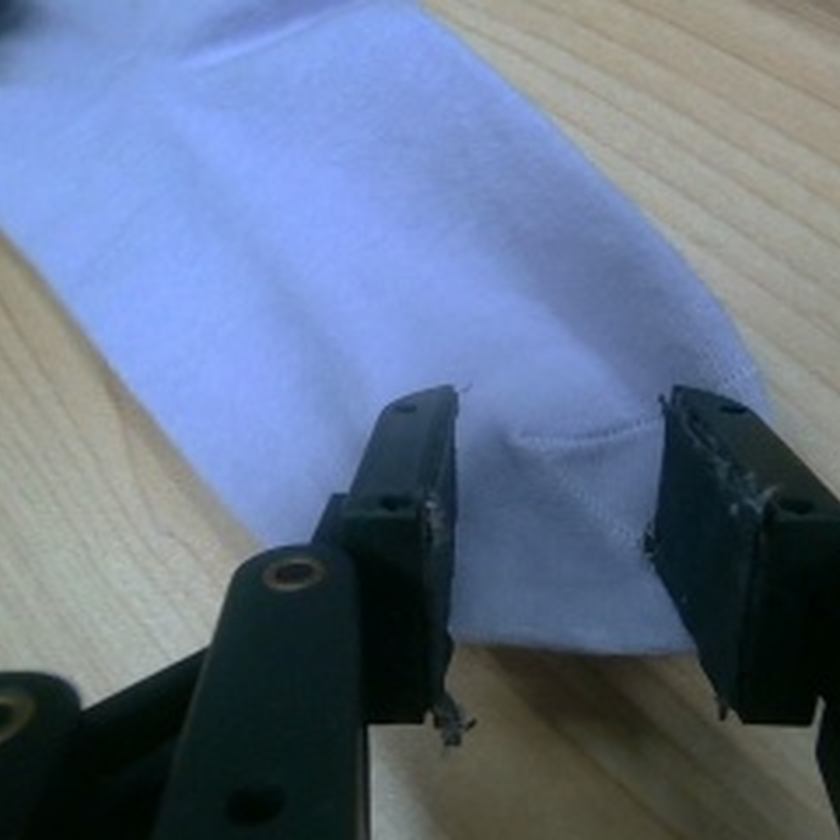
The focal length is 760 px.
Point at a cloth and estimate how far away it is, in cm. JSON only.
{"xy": [323, 236], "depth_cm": 11.6}
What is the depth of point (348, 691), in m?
0.06
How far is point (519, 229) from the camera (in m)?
0.11
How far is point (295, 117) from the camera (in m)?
0.13
